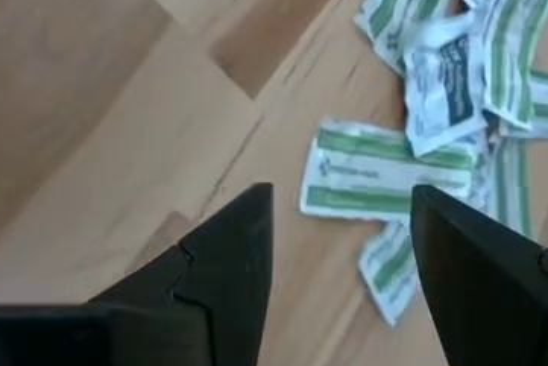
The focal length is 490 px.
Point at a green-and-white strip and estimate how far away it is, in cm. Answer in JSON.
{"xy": [363, 170], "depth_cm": 18.2}
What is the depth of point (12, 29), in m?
0.113
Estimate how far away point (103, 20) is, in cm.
12.4
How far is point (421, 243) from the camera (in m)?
0.094
